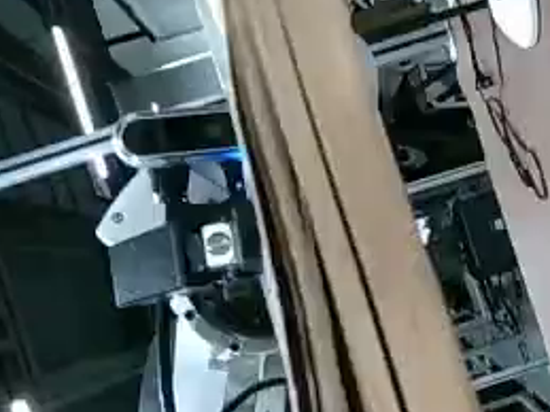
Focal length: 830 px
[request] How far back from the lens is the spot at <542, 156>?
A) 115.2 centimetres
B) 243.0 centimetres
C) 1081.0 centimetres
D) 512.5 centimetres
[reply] A
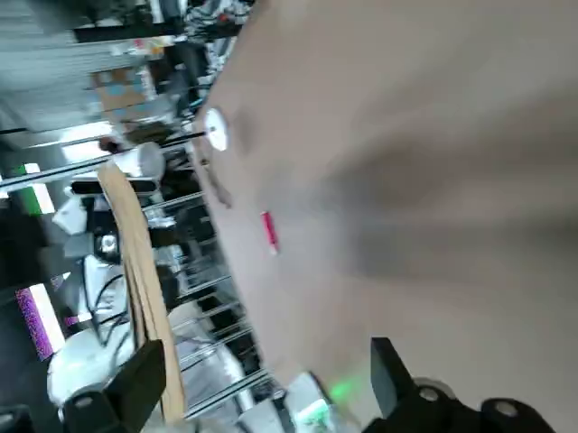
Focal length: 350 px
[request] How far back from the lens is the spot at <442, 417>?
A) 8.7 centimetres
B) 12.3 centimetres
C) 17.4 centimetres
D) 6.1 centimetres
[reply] A
